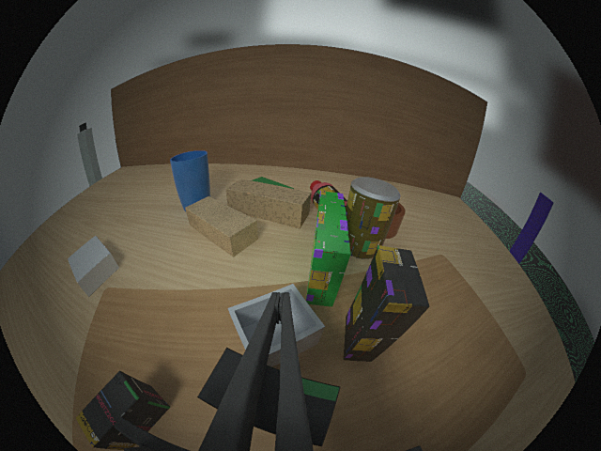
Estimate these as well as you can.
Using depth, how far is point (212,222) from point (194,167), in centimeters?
12.4 cm
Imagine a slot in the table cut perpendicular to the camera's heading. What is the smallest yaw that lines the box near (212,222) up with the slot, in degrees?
33 deg
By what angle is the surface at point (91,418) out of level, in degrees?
0 deg
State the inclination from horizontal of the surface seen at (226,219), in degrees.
0 deg
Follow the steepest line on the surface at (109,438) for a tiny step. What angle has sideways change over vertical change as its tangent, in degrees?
0 deg
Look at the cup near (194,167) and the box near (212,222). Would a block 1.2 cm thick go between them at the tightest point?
Yes
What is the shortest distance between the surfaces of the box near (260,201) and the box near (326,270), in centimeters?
3.6 cm
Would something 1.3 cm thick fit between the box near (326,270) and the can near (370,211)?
No
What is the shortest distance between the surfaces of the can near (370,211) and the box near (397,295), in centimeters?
10.2 cm
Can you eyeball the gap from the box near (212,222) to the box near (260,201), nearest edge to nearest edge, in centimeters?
2.9 cm
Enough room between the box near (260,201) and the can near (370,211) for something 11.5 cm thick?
No
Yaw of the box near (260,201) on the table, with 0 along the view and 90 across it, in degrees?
74 deg
